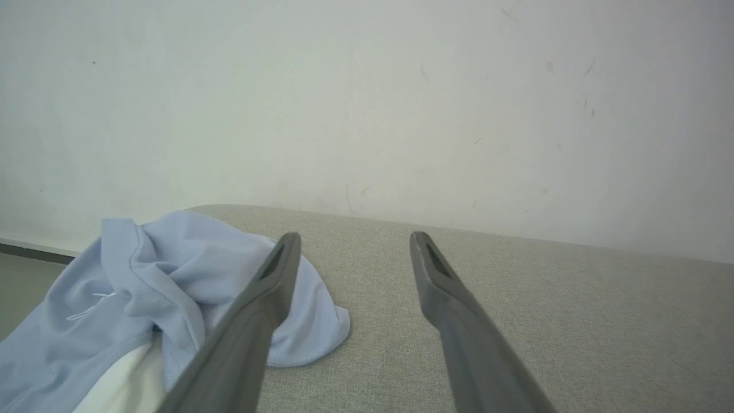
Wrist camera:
For this image, determine the depth of the spot at pixel column 674, row 262. (in centimetres) Digits only. 40.7
How far is the spot at pixel column 498, row 94 from the spot at pixel column 139, row 361 (centimetres)? Digits only. 56.8
Tell me how far into the scene the spot at pixel column 498, row 94 sits, measured from the camera. (in centimetres) Digits only. 47.9
